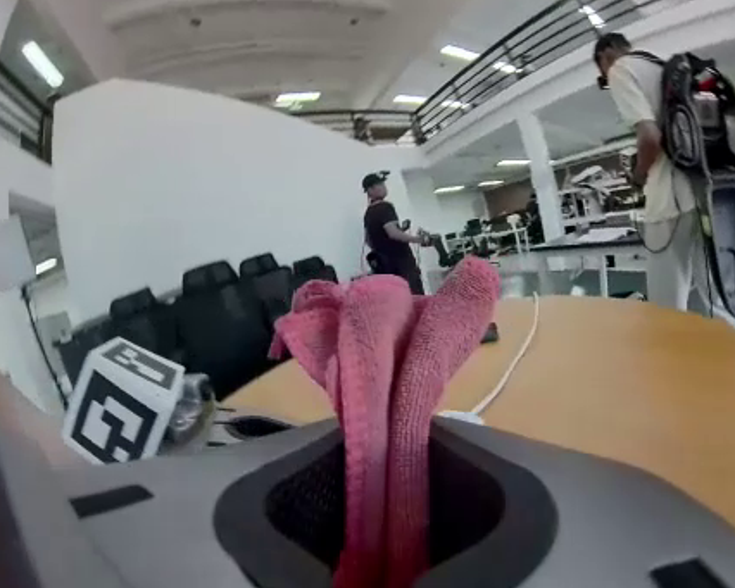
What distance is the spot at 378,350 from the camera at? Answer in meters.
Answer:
roughly 0.092 m
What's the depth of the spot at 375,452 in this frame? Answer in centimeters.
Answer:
roughly 8.2 cm
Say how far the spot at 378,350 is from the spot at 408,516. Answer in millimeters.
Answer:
roughly 61 mm
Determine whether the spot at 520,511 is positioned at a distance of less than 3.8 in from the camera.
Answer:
yes
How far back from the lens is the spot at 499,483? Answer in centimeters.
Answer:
roughly 5.2 cm
